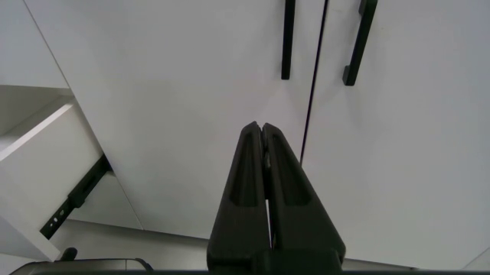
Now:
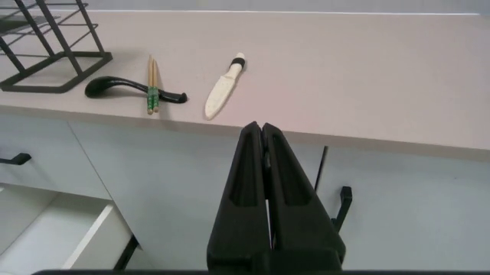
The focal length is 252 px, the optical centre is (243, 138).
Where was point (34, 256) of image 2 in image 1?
out of view
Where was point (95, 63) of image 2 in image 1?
out of view
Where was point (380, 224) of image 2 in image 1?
[411, 67]
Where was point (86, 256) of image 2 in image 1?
[33, 152]
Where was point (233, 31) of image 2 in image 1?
out of view
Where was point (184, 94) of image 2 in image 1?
out of view
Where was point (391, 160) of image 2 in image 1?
out of view
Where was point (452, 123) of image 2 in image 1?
out of view
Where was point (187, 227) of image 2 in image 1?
[164, 122]
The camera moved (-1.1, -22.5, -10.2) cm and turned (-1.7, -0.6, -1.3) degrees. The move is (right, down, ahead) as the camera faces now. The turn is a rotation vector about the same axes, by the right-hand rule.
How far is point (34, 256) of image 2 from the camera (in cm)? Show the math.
Same point in image 1: out of view, so can't triangulate
Depth ~ 60.9 cm
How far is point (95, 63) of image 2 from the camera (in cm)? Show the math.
Same point in image 1: out of view, so can't triangulate
Depth ~ 45.6 cm
